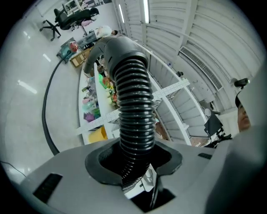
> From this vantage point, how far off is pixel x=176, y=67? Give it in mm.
1431mm
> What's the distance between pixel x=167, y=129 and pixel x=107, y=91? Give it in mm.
1515mm
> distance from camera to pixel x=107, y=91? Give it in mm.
1273mm
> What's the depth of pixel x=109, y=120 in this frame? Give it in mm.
794mm
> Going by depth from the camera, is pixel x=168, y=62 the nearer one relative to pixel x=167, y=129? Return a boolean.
false
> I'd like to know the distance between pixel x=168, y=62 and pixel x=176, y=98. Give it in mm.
1682mm
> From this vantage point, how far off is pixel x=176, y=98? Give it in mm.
1175mm
